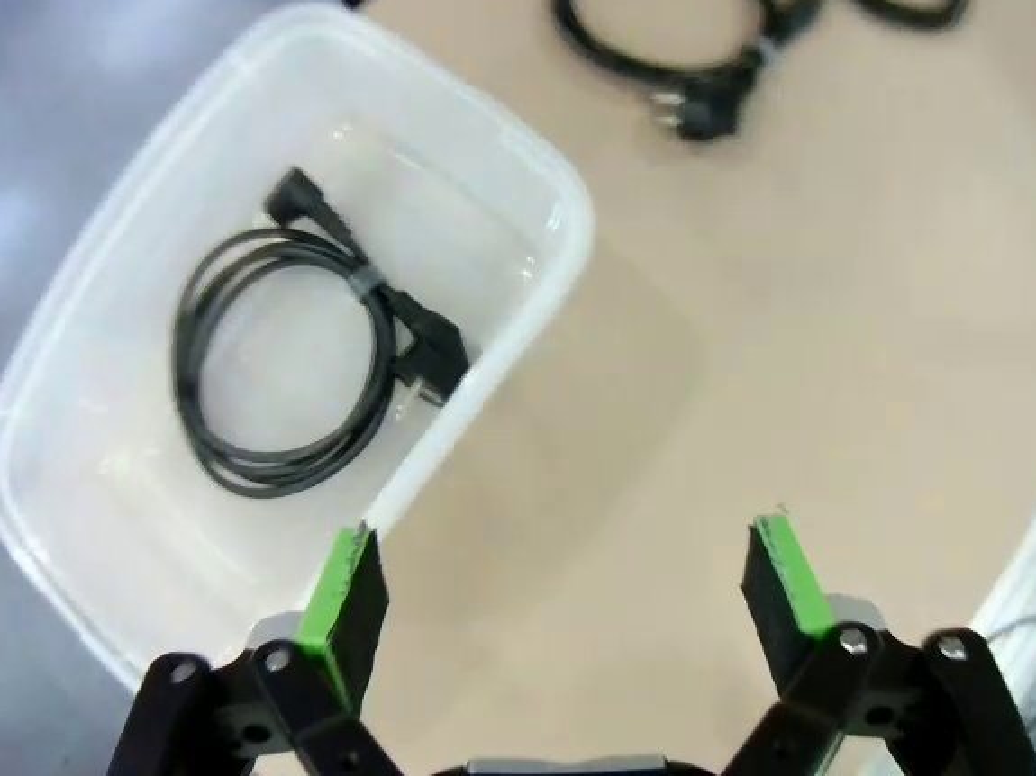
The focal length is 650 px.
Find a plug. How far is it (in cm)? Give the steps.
Location: (435, 360)
Endpoints: (397, 377), (440, 313)
Size in the image = sqrt((440 - 397)**2 + (377 - 313)**2) = 77 px
Actual size ~ 4.1 cm
Depth = focal length * actual size / size in the image = 650 * 4.1 / 77 = 34.6 cm
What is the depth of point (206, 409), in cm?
35.9
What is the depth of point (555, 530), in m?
0.369
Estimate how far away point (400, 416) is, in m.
0.365
